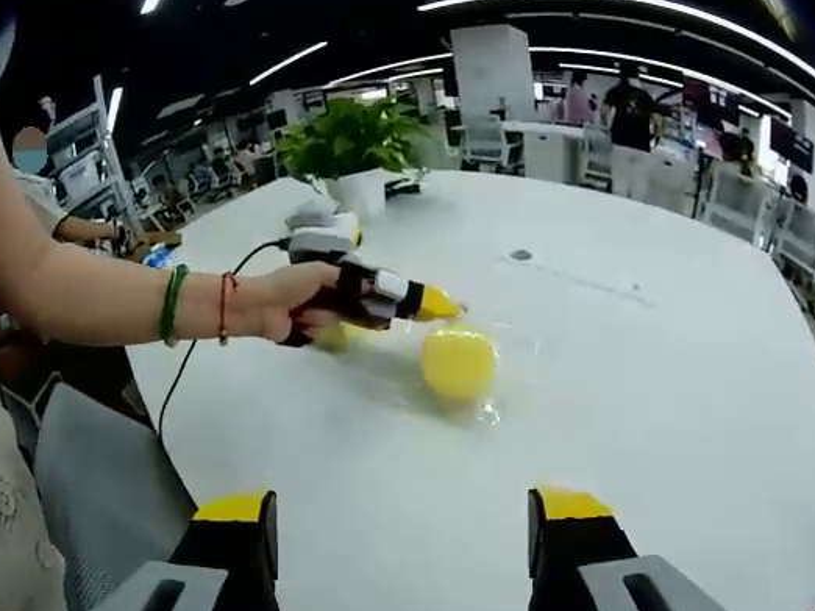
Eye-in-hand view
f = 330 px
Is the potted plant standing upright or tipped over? Standing upright
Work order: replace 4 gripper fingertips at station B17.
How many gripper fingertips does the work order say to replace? The work order says to replace 4 gripper fingertips.
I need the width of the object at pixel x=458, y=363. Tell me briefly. I'd put it at 7.2 centimetres.
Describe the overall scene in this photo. An arm wearing a green bracelet and a red one reaches over a large white table, holding a dark device with a yellow tip near a yellow object in clear plastic. A leafy green plant in a white pot stands at the back of the table. Beyond it is a busy open office with people, chairs and long ceiling lights.
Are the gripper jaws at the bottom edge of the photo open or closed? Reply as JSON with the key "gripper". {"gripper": "open"}
